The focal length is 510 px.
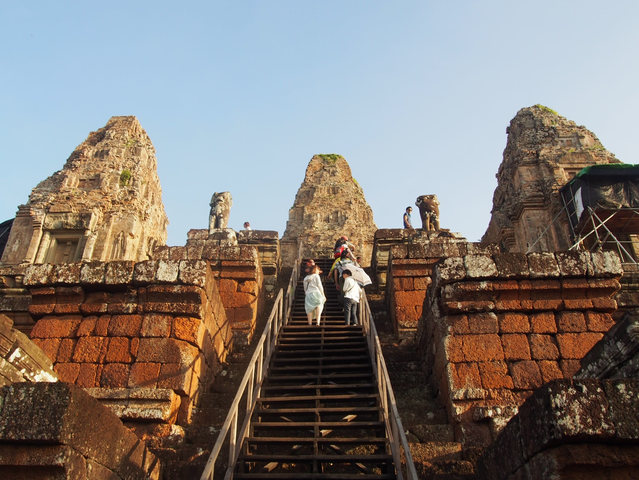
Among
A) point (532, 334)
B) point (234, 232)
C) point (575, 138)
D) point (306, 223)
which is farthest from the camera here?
point (306, 223)

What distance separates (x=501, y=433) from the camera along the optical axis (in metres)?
3.94

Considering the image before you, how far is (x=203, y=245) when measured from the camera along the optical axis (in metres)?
11.0

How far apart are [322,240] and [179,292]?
17.5m

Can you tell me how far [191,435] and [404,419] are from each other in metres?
2.43

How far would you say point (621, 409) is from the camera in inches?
126

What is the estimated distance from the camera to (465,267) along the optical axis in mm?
6508

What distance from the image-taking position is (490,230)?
22.3 m

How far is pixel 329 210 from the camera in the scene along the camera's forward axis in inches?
1026

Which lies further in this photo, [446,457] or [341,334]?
[341,334]

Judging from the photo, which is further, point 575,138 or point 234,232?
point 575,138

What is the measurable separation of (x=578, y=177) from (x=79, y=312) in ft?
51.1

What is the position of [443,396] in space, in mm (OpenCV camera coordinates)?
(1470, 1858, 6055)

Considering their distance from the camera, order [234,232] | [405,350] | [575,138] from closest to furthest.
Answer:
[405,350]
[234,232]
[575,138]

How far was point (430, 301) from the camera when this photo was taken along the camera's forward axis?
22.4 feet

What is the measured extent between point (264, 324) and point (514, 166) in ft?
49.6

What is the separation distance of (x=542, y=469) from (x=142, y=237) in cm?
2395

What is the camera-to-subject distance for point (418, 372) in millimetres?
7172

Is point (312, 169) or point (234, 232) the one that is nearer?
point (234, 232)

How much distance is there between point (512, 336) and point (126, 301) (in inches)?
192

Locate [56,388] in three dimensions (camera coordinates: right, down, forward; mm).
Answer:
(-1833, 1031, 3549)

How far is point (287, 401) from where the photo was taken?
19.6ft

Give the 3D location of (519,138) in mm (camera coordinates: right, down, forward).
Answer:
(8569, -4352, 21828)
